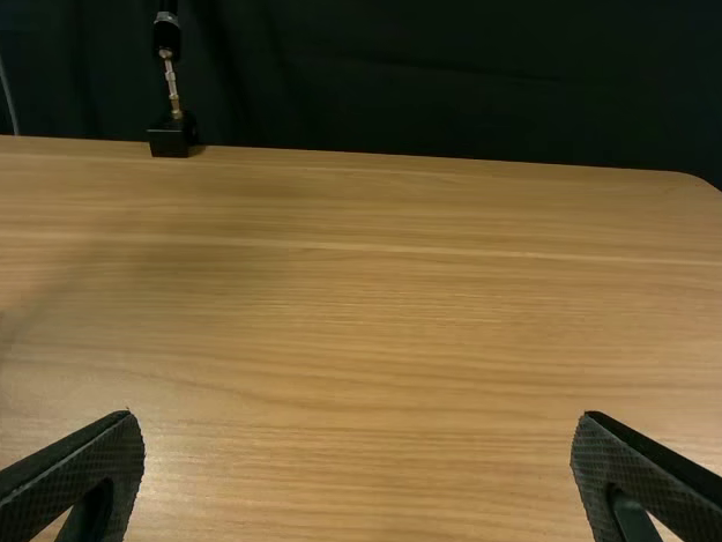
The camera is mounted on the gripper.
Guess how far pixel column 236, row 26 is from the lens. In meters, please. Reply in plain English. The depth is 0.631 m.
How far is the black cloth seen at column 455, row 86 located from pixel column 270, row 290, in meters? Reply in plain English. Approximately 0.456 m.
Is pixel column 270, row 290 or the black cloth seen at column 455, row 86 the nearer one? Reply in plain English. Pixel column 270, row 290 is nearer.
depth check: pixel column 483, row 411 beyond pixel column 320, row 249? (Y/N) N.
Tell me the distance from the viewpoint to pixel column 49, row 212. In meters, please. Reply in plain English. That's 0.438 m.
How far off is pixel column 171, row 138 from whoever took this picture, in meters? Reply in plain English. About 0.549 m.
